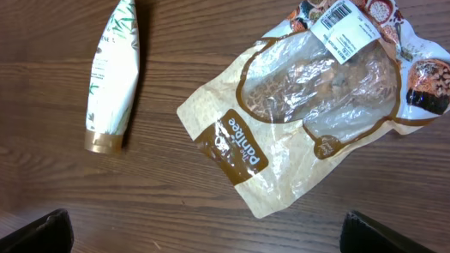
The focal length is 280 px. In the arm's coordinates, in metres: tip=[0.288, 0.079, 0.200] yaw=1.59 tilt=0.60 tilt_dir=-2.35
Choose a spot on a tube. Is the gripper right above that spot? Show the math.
Tube: at (115, 68)
Spot straight below the gripper: (290, 158)
Gap right in the picture: about -0.212 m
Gap up in the picture: about 0.100 m
Picture right, in the arm's axes = (cos(yaw), sin(yaw)) = (cos(1.59), sin(1.59)) = (-0.019, 1.000)
Picture up, in the arm's axes = (-sin(yaw), cos(yaw)) = (-1.000, -0.019)
Move = gap right * picture right + gap up * picture up = -0.212 * (-0.019, 1.000) + 0.100 * (-1.000, -0.019) = (-0.096, -0.214) m
Goal = tip + move = (0.288, 0.079) + (-0.096, -0.214) = (0.192, -0.135) m
Distance to move = sqrt((-0.096)^2 + (-0.214)^2) = 0.235 m
Lined up (within 0.02 m)? 0.235 >= 0.02, so no
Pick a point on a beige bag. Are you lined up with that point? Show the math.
Beige bag: at (339, 80)
Spot straight below the gripper: (290, 158)
Gap right in the picture: about 0.041 m
Gap up in the picture: about 0.071 m
Picture right, in the arm's axes = (cos(yaw), sin(yaw)) = (cos(1.59), sin(1.59)) = (-0.019, 1.000)
Picture up, in the arm's axes = (-sin(yaw), cos(yaw)) = (-1.000, -0.019)
Move = gap right * picture right + gap up * picture up = 0.041 * (-0.019, 1.000) + 0.071 * (-1.000, -0.019) = (-0.072, 0.040) m
Goal = tip + move = (0.288, 0.079) + (-0.072, 0.040) = (0.216, 0.119) m
Distance to move = sqrt((-0.072)^2 + 0.040^2) = 0.082 m
Lined up (within 0.02 m)? 0.082 >= 0.02, so no
